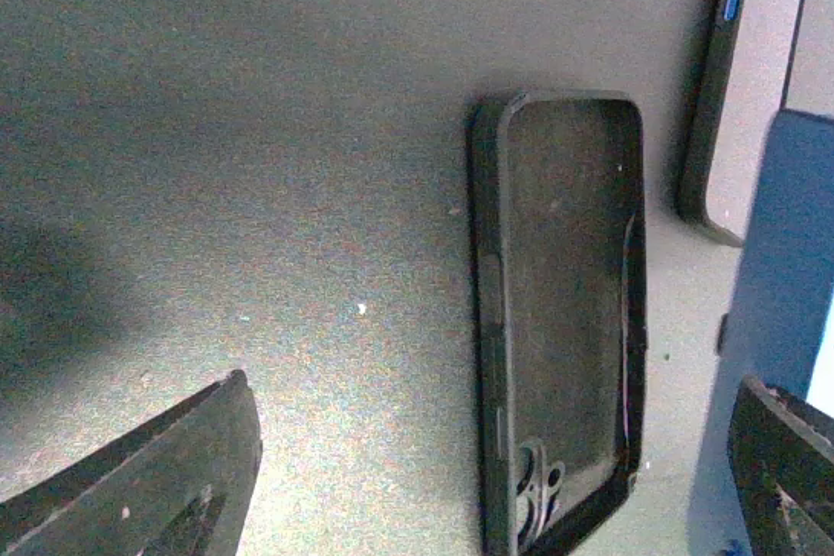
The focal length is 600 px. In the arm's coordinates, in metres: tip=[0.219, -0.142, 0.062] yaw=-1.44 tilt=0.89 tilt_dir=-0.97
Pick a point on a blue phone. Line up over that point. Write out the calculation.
Blue phone: at (830, 187)
Going straight down, the gripper lands at: (312, 341)
Error right in the picture ≈ 0.057 m
Error up in the picture ≈ 0.035 m
Picture right, in the arm's axes = (cos(yaw), sin(yaw)) = (cos(-1.44), sin(-1.44)) = (0.130, -0.991)
Picture up, in the arm's axes = (-sin(yaw), cos(yaw)) = (0.991, 0.130)
Move = error right · picture right + error up · picture up = 0.057 · (0.130, -0.991) + 0.035 · (0.991, 0.130) = (0.042, -0.052) m
Goal = tip + move = (0.219, -0.142) + (0.042, -0.052) = (0.261, -0.194) m
Length of the move = √(0.042² + (-0.052)²) = 0.067 m
Lined up before the move (within 0.02 m)? 0.067 ≥ 0.02, so no
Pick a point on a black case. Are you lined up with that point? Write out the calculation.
Black case: at (558, 188)
Going straight down, the gripper lands at: (312, 341)
Error right in the picture ≈ 0.087 m
Error up in the picture ≈ 0.030 m
Picture right, in the arm's axes = (cos(yaw), sin(yaw)) = (cos(-1.44), sin(-1.44)) = (0.130, -0.991)
Picture up, in the arm's axes = (-sin(yaw), cos(yaw)) = (0.991, 0.130)
Move = error right · picture right + error up · picture up = 0.087 · (0.130, -0.991) + 0.030 · (0.991, 0.130) = (0.041, -0.082) m
Goal = tip + move = (0.219, -0.142) + (0.041, -0.082) = (0.260, -0.224) m
Length of the move = √(0.041² + (-0.082)²) = 0.092 m
Lined up (within 0.02 m)? 0.092 ≥ 0.02, so no
